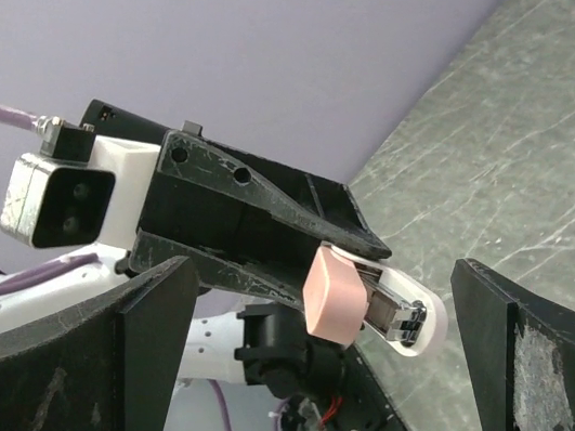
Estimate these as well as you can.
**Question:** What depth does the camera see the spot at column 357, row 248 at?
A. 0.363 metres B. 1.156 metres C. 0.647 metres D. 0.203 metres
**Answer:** D. 0.203 metres

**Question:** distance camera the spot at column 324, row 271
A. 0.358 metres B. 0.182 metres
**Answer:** B. 0.182 metres

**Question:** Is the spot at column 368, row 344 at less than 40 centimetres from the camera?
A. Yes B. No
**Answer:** B. No

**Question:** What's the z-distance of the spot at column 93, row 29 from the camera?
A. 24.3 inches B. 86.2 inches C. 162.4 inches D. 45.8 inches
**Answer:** A. 24.3 inches

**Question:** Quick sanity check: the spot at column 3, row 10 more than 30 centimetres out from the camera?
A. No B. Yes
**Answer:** B. Yes

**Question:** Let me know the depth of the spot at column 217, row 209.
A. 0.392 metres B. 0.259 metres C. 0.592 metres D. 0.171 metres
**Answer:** B. 0.259 metres

